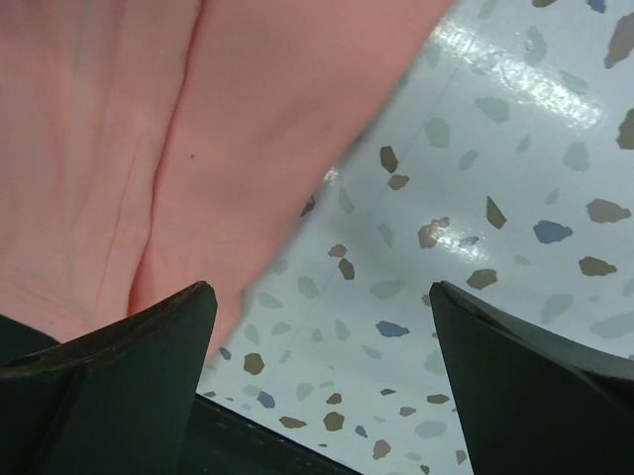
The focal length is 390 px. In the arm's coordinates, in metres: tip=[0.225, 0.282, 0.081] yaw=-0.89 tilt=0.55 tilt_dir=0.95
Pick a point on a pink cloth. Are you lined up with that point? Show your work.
Pink cloth: at (172, 129)
Going straight down, the gripper lands at: (342, 233)
Offset right in the image ≈ -0.090 m
Offset up in the image ≈ 0.055 m
Image right, in the arm's axes = (cos(yaw), sin(yaw)) = (cos(-0.89), sin(-0.89)) = (0.629, -0.777)
Image up, in the arm's axes = (-sin(yaw), cos(yaw)) = (0.777, 0.629)
Move = offset right × image right + offset up × image up = -0.090 × (0.629, -0.777) + 0.055 × (0.777, 0.629) = (-0.014, 0.105) m
Target = tip + move = (0.225, 0.282) + (-0.014, 0.105) = (0.211, 0.387) m
Distance to move = √((-0.014)² + 0.105²) = 0.106 m
Lined up (within 0.02 m)? 0.106 ≥ 0.02, so no
